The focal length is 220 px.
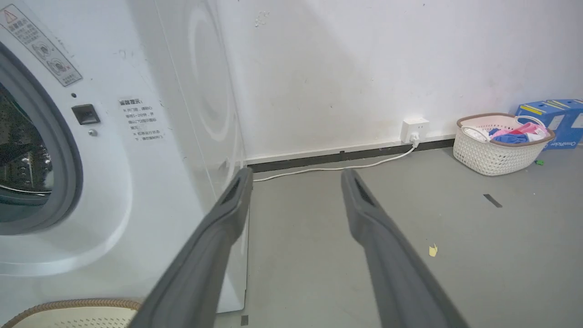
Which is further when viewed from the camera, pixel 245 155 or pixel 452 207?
pixel 245 155

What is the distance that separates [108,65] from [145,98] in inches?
1.57

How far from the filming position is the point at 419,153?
3.109 feet

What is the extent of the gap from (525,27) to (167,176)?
3.904 feet

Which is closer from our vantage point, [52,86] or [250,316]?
[52,86]

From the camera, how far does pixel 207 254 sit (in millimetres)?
68

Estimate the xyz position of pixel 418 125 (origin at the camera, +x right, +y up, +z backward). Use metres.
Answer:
(0.502, 0.144, -0.870)

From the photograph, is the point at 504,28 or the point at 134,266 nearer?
the point at 134,266

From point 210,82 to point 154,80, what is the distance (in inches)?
9.22

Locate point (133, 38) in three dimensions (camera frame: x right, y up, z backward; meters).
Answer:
(-0.139, 0.109, -0.193)

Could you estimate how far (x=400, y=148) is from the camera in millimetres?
928

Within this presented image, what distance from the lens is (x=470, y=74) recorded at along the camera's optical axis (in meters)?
0.814

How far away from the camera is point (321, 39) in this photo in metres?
0.703

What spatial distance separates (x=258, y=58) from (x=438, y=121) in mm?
758

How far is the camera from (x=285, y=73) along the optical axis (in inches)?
29.25

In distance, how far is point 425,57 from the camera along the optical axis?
0.765m

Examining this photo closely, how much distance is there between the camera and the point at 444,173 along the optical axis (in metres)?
0.833

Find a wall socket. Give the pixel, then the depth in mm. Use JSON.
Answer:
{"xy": [414, 127], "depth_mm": 876}
